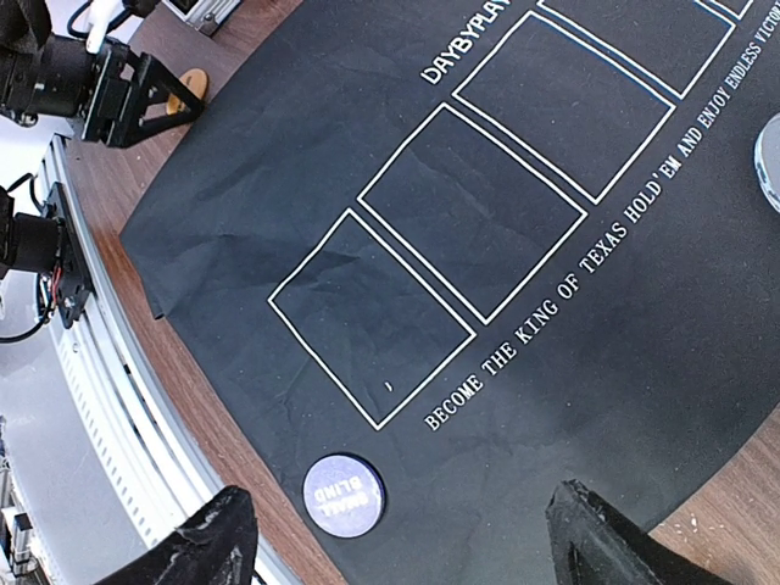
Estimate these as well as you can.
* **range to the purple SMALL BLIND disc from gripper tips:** 127 millimetres
